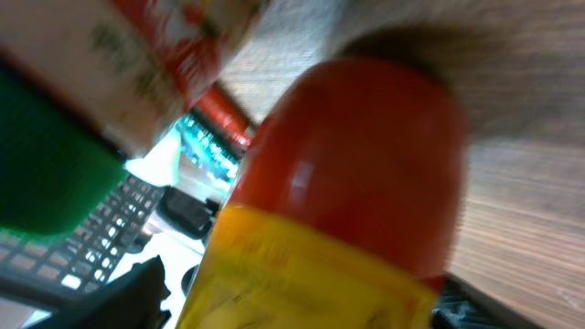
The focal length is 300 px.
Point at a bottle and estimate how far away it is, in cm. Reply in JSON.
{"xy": [327, 252], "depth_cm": 6.4}
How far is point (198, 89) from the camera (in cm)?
7.8
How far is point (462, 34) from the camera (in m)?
0.07
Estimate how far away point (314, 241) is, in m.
0.07
